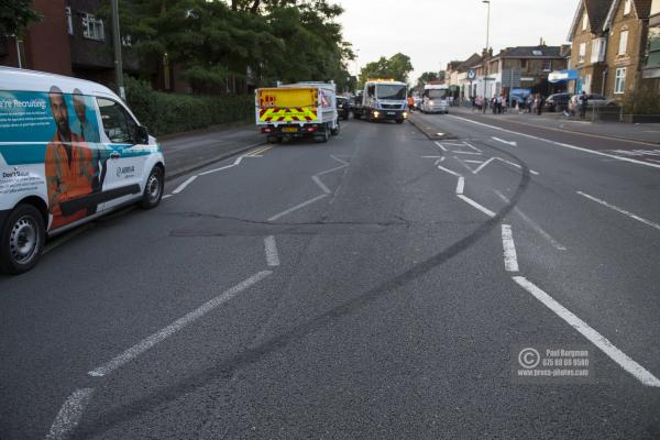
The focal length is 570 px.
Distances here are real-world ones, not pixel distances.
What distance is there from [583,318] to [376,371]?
1942mm

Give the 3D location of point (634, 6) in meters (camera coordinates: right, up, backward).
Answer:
(22.68, 15.95, -42.19)

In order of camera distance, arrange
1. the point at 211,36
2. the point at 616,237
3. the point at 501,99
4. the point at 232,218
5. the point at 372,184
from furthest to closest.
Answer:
the point at 501,99 > the point at 211,36 > the point at 372,184 > the point at 232,218 > the point at 616,237

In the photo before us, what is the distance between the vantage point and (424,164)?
1489 centimetres

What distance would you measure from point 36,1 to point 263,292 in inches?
958

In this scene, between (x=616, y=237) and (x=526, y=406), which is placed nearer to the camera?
(x=526, y=406)

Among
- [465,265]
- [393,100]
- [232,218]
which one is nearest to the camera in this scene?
[465,265]

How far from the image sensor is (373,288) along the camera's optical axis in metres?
5.34

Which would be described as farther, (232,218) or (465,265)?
(232,218)

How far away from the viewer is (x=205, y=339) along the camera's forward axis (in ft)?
14.0

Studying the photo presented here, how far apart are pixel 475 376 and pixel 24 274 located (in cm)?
480

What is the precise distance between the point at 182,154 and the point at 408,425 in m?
15.3

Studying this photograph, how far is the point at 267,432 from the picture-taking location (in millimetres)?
3105

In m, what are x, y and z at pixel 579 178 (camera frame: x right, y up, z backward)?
(5.34, 0.88, -12.12)

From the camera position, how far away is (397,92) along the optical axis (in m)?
38.1

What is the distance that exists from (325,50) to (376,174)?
84.5 ft

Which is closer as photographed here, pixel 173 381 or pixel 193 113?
pixel 173 381

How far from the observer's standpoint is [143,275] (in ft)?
19.2

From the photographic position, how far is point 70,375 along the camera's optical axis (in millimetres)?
3740

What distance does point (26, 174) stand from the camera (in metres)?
6.04

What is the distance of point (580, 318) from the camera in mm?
4594

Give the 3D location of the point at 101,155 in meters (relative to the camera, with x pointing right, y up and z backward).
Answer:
(-3.08, 0.87, -7.62)

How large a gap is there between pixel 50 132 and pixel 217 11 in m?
22.2
